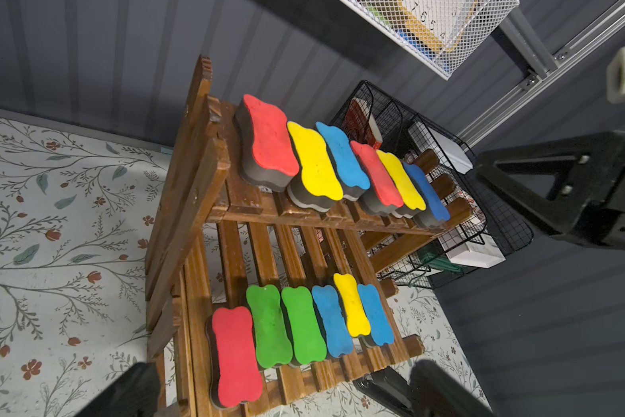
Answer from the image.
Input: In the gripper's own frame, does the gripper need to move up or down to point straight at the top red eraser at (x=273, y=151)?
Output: Up
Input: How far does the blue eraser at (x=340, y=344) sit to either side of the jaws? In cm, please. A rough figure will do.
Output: Right by 6 centimeters
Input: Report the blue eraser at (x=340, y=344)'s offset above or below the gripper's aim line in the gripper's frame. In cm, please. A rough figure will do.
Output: Down by 14 centimeters
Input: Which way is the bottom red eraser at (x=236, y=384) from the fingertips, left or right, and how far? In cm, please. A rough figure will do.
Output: Left by 3 centimeters
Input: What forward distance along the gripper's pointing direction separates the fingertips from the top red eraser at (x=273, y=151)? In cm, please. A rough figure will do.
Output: Roughly 12 centimeters
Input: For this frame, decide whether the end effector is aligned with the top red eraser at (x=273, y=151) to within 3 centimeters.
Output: Nope
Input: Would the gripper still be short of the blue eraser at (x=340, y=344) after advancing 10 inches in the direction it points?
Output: Nope
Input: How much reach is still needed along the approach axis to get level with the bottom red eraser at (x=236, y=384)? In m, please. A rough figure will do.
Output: Roughly 0.07 meters
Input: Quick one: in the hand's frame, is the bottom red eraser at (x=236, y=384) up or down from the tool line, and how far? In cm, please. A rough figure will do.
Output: Down by 11 centimeters
